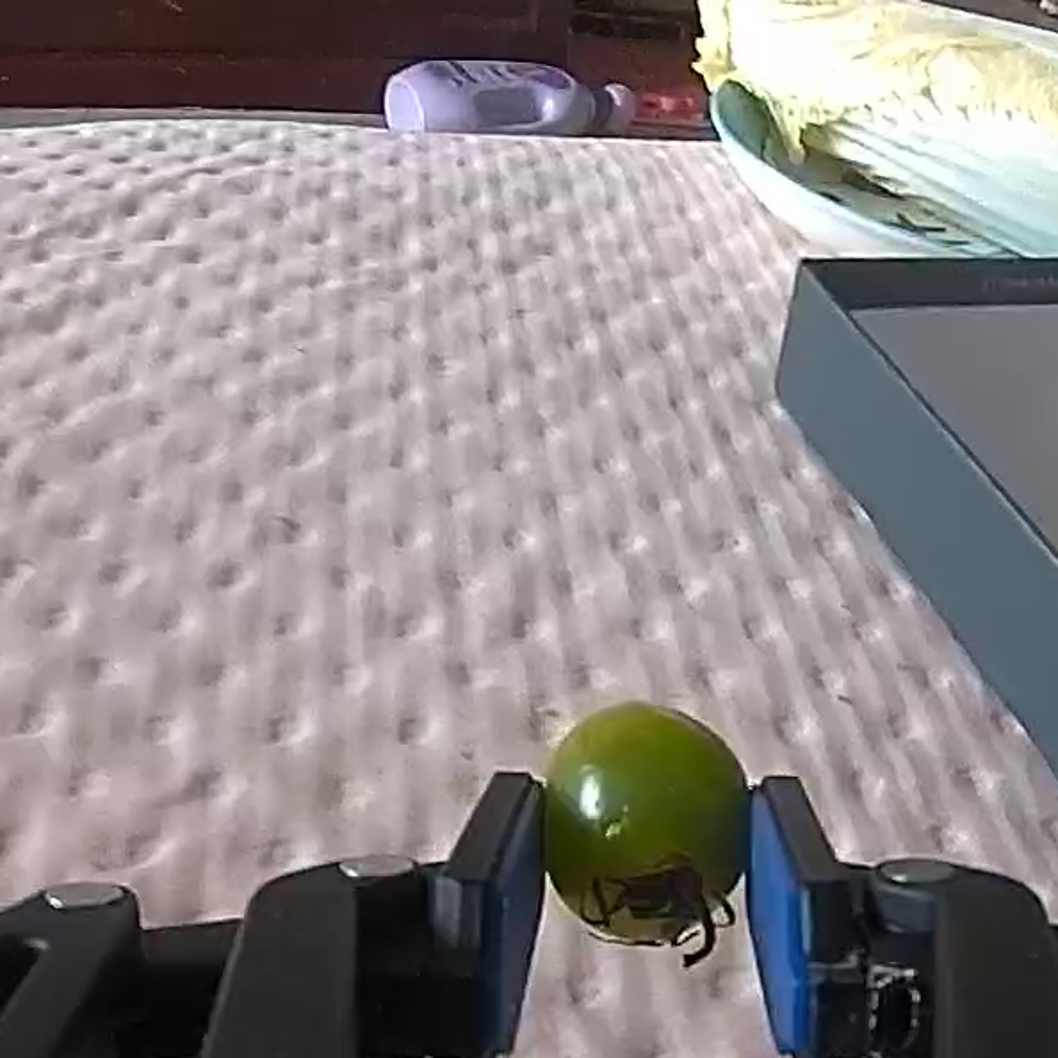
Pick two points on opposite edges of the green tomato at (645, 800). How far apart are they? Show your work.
Actual span ≈ 2.9 cm
Edge pixels: (638, 947), (651, 703)
Apparent span = sqrt((651 - 638)^2 + (947 - 703)^2) = 244 px
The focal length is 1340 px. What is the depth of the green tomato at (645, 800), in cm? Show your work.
Distance from the camera = focal length * actual span / apparent span = 1340 * 2.9 / 244 = 15.9 cm
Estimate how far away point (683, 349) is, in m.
0.397
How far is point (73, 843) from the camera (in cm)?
22.0
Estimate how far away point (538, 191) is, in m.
0.469
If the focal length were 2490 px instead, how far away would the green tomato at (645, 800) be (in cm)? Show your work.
Distance from the camera = focal length * actual span / apparent span = 2490 * 2.9 / 244 = 29.6 cm
